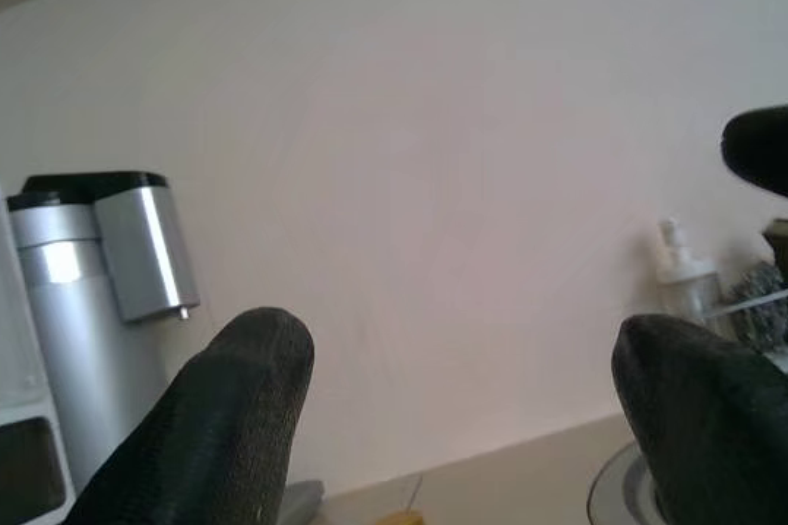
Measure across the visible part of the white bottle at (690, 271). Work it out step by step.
True size ≈ 5.5 cm
Edges: (660, 271), (715, 271)
Size in the image = 715 - 660 = 55 px
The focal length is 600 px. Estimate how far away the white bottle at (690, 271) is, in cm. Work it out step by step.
Distance from the camera = focal length * true size / size in the image = 600 * 5.5 / 55 = 60.0 cm
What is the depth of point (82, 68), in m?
0.82
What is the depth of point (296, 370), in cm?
9.4
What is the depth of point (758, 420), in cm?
6.5
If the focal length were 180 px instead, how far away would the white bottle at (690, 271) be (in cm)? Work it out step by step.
Distance from the camera = focal length * true size / size in the image = 180 * 5.5 / 55 = 18.0 cm
